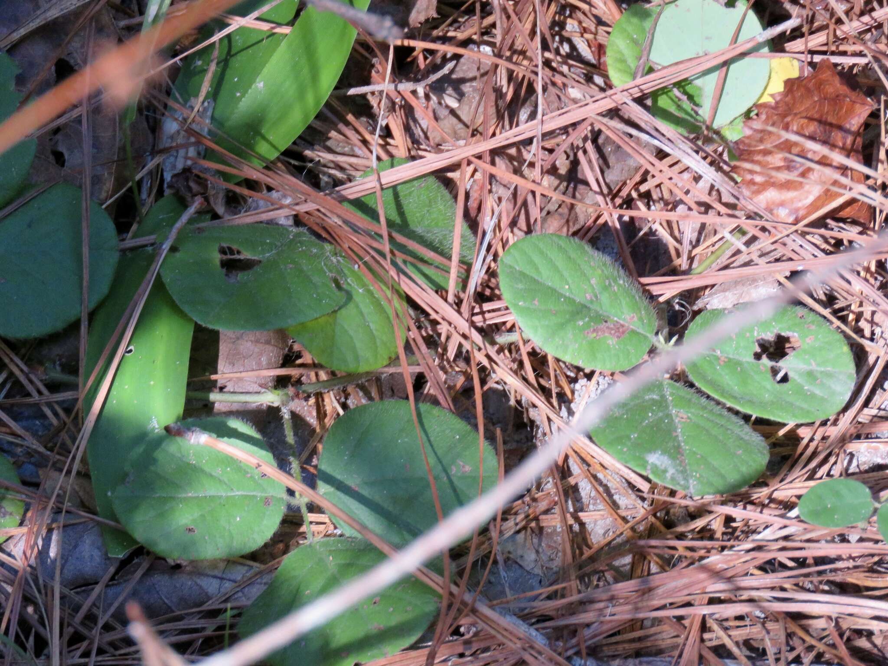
### How far away from the viewer does the prostrate ticktrefoil plant seen at (670, 410) sit?
about 207 mm

### distance the fallen leaf fragment seen at (813, 122) and the green stem seen at (235, 397)
about 176 mm

### Calculate the distance from the prostrate ticktrefoil plant seen at (670, 410) to the surface at (227, 403).
about 119 mm

### Please report the distance between the lens and the fallen leaf fragment seen at (813, 122).
about 232 mm

